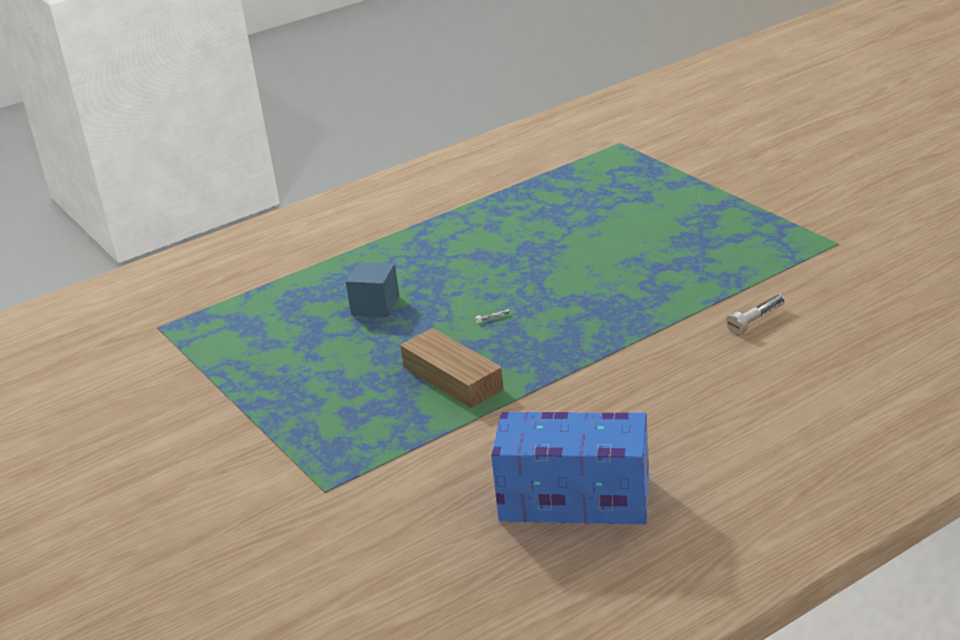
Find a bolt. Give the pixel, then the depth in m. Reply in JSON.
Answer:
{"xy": [742, 320], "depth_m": 1.394}

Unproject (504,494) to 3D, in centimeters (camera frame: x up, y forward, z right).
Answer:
(-14.7, 117.9, 2.1)

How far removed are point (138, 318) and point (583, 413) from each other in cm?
59.1

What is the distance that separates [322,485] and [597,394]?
0.913 feet

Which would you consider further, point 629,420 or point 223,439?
point 223,439

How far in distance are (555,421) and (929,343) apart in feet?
1.36

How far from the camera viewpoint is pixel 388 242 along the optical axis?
1643mm

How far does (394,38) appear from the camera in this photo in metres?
4.83

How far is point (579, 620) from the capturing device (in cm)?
108.7

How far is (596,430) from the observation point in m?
1.17

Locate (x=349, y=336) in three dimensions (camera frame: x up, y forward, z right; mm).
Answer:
(-17, 1473, -137)

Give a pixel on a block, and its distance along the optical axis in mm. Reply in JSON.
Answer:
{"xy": [452, 367], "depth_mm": 1355}

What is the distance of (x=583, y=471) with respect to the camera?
115.4 cm

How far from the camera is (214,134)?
11.869 feet

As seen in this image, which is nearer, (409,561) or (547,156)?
(409,561)

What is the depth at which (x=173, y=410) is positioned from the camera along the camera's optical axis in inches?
54.68

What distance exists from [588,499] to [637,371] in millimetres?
232

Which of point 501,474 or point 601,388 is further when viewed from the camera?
point 601,388

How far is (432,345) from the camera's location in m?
1.39
